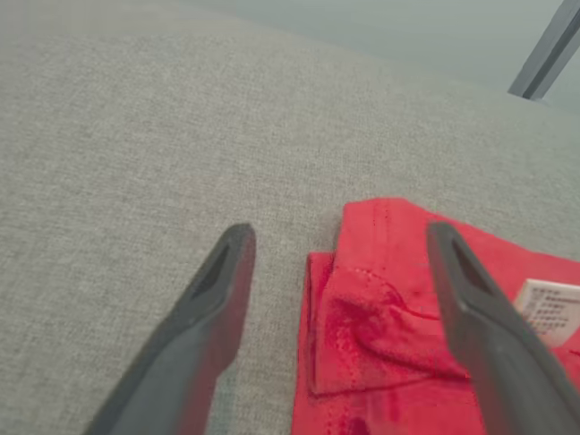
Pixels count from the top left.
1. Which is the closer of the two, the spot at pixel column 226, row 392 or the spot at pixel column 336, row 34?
The spot at pixel column 226, row 392.
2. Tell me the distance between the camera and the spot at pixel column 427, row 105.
Approx. 28.5 centimeters.
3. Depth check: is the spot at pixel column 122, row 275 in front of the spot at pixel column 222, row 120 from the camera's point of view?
Yes.
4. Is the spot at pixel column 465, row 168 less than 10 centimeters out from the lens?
No.
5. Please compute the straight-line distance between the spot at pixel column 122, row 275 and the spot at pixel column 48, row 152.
Approx. 7.1 centimeters.
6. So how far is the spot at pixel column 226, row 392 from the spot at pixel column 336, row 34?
Approx. 57.0 centimeters.
